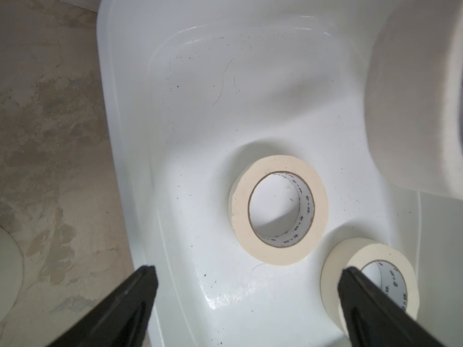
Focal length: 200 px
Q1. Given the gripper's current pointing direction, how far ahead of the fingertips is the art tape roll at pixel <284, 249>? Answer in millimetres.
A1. 96 millimeters

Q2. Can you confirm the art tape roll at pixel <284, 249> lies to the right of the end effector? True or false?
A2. True

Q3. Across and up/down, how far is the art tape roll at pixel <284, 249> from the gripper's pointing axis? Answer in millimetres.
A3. 36 millimeters to the right, then 92 millimeters down

